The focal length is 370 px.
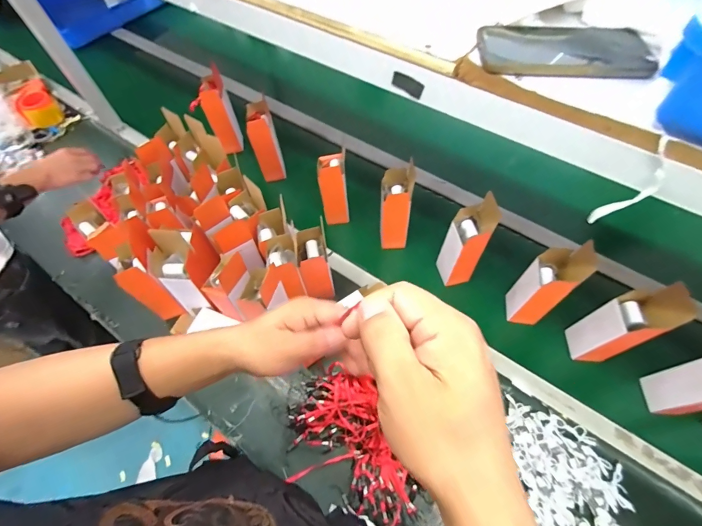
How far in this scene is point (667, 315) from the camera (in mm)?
589

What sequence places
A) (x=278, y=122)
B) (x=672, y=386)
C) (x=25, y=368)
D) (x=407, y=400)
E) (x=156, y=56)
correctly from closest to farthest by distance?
(x=407, y=400)
(x=25, y=368)
(x=672, y=386)
(x=278, y=122)
(x=156, y=56)

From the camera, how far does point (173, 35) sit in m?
1.55

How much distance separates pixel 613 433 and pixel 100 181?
1.35 m

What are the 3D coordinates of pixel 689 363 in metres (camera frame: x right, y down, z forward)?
(0.570, 0.169, 0.625)

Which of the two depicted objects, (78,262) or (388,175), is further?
(78,262)

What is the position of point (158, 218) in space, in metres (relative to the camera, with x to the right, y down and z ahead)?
(-0.391, -0.091, 0.754)

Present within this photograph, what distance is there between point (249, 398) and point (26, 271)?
65.5 centimetres

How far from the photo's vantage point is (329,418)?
2.316 ft

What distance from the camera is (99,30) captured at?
59.57 inches

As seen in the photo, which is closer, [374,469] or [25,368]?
[25,368]

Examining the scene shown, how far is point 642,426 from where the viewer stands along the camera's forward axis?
812 millimetres

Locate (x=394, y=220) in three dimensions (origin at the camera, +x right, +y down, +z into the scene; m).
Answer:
(0.092, -0.090, 0.789)

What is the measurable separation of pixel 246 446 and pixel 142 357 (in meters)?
0.42

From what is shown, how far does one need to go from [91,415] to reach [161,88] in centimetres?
151.4

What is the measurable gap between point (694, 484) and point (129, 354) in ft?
2.98

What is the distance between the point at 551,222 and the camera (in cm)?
109.9

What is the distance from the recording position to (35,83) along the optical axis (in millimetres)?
1233

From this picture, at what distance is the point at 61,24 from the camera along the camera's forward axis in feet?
4.82

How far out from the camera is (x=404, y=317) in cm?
21.2

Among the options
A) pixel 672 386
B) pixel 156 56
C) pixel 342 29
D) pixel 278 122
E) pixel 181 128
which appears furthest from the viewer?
pixel 156 56

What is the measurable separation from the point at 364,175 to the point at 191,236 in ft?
1.90

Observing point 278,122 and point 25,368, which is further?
point 278,122
